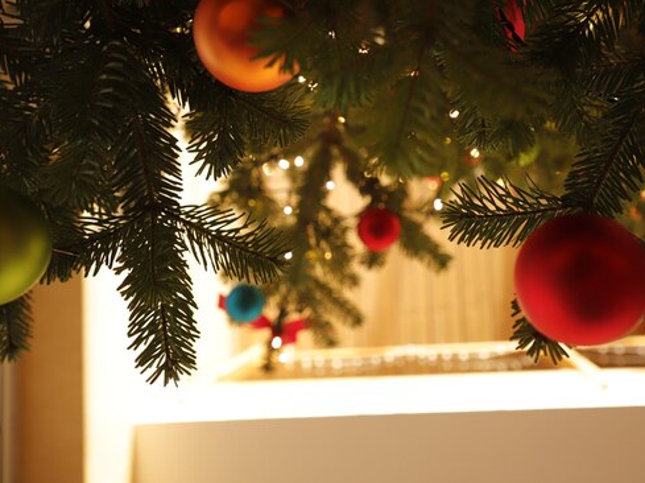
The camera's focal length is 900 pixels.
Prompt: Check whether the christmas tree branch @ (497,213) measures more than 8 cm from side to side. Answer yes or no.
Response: No

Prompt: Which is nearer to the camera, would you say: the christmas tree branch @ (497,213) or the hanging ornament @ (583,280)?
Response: The hanging ornament

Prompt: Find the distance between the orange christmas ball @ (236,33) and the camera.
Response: 52.1 cm

